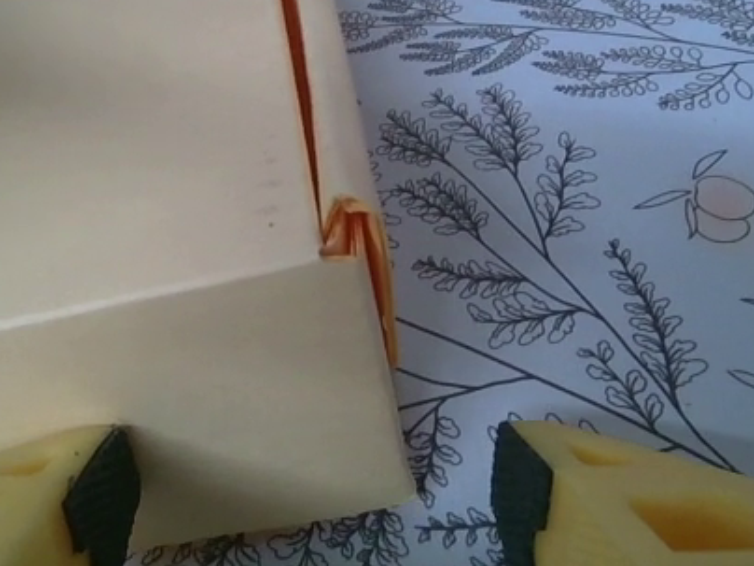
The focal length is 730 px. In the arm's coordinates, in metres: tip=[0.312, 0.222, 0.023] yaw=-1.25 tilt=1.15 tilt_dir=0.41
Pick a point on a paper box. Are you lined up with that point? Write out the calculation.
Paper box: pixel (96, 210)
Spot straight below the gripper: (311, 458)
Gap right in the image ~ -0.020 m
Gap up in the image ~ 0.020 m
Image right, in the arm's axes = (cos(yaw), sin(yaw)) = (cos(-1.25), sin(-1.25)) = (0.315, -0.949)
Image up, in the arm's axes = (-sin(yaw), cos(yaw)) = (0.949, 0.315)
Move = gap right * image right + gap up * image up = -0.020 * (0.315, -0.949) + 0.020 * (0.949, 0.315) = (0.013, 0.025) m
Target = tip + move = (0.312, 0.222) + (0.013, 0.025) = (0.325, 0.247) m
Length of the move = sqrt(0.013**2 + 0.025**2) = 0.028 m
Lined up (within 0.02 m)? 0.028 >= 0.02, so no
